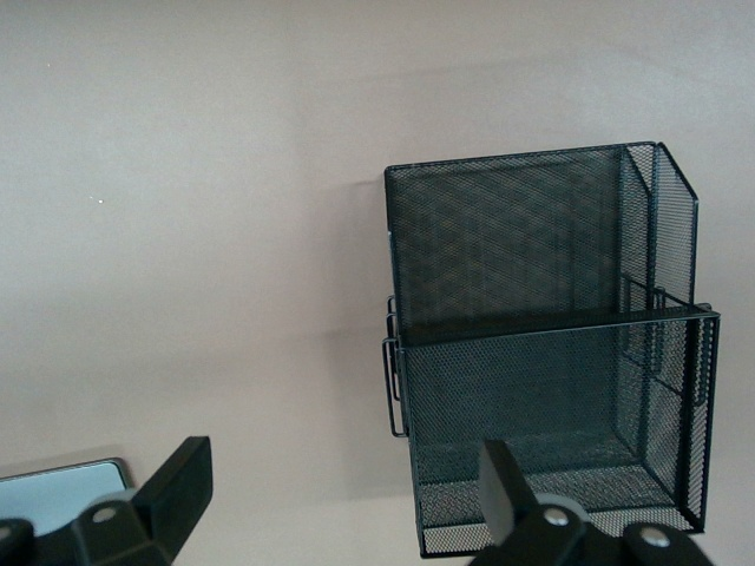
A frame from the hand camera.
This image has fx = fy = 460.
The basket at pixel (549,330): how do the jaws need to move on all three axes to get there? Tell me briefly. -> Move the gripper 13.8 centimetres right, 0.5 centimetres up and 17.6 centimetres forward.
